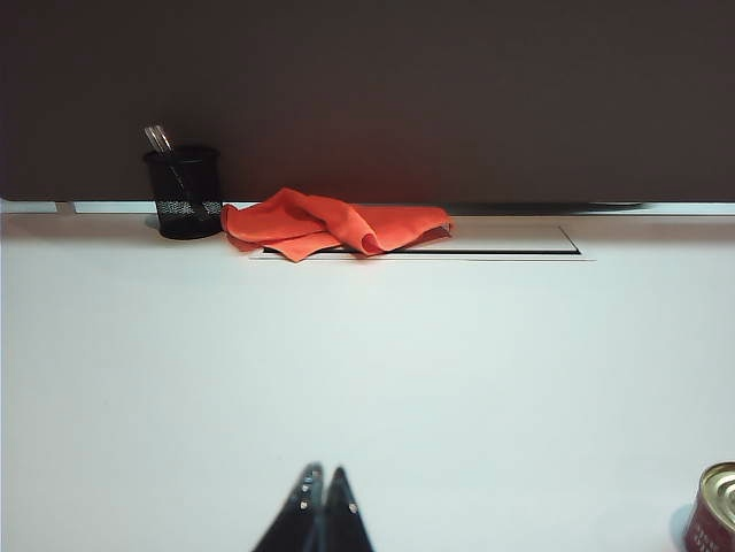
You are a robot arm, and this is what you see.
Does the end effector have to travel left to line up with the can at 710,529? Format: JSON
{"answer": false}

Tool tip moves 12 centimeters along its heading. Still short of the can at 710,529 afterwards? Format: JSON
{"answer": false}

